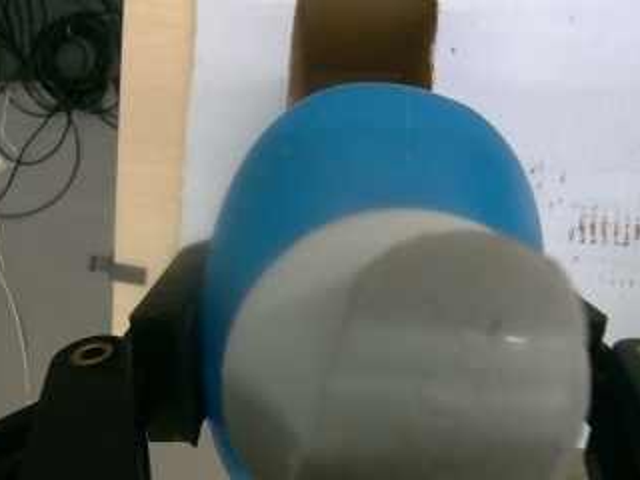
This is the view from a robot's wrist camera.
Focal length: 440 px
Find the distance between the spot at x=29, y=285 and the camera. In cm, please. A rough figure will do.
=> The z-distance from the camera to the spot at x=29, y=285 is 122 cm.
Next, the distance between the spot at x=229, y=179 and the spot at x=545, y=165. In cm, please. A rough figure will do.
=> The distance from the spot at x=229, y=179 to the spot at x=545, y=165 is 33 cm.
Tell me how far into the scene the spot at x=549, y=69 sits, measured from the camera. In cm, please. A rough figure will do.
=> The depth of the spot at x=549, y=69 is 45 cm.
